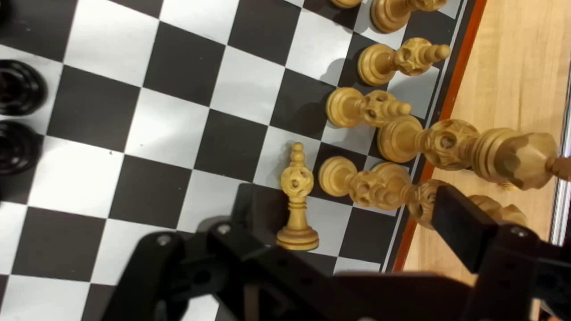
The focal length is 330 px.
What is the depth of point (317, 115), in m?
0.23
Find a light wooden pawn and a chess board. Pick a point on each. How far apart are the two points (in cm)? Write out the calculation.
Light wooden pawn: at (298, 237), depth ~ 20.5 cm
Chess board: at (191, 81), depth ~ 19.6 cm
Difference in the image plane ~ 11.6 cm
Depth difference = 20.5 - 19.6 = 0.9 cm
Straight-line distance = sqrt(difference in the image plane**2 + depth difference**2) = sqrt(11.6**2 + 0.9**2) = 11.6 cm
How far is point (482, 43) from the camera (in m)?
0.29
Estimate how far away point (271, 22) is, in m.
0.21
